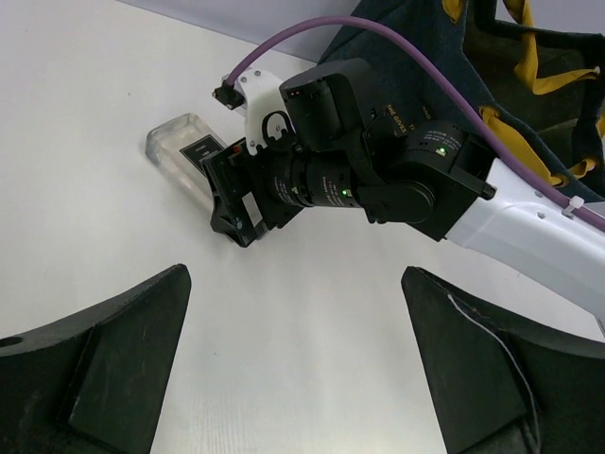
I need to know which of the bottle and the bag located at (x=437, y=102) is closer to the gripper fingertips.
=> The bottle
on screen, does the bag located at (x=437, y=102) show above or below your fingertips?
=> Above
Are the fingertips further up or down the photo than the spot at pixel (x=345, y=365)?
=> Up
